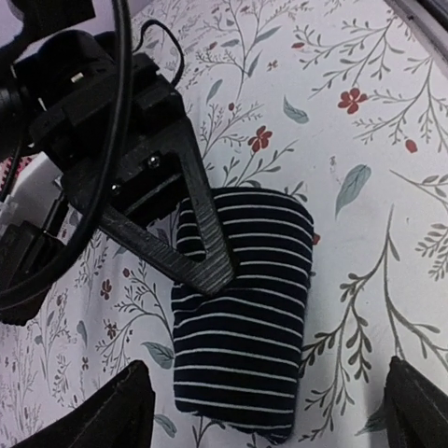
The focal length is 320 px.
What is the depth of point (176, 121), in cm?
13.9
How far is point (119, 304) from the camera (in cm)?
21.5
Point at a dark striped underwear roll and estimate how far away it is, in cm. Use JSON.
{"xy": [238, 338], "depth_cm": 11.4}
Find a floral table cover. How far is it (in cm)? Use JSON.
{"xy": [319, 103], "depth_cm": 18.6}
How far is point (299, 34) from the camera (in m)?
0.223
